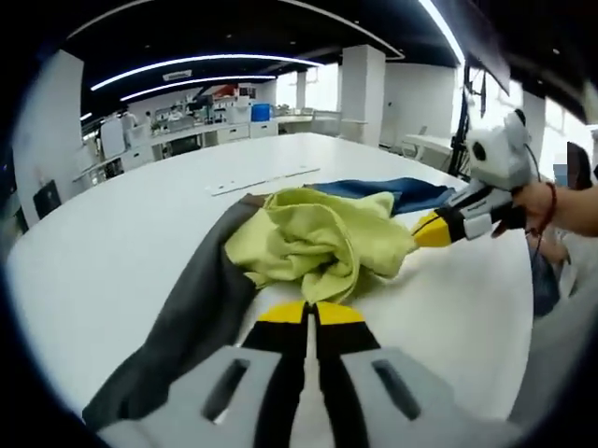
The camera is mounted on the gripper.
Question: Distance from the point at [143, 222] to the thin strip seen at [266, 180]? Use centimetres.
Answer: It comes to 29 cm.

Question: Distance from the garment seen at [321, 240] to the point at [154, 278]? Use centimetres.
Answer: It comes to 21 cm.

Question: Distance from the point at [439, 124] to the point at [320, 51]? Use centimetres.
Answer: It comes to 366 cm.

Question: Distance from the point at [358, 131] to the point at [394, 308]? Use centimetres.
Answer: It comes to 416 cm.

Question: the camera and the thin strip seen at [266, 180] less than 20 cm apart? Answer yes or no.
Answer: no

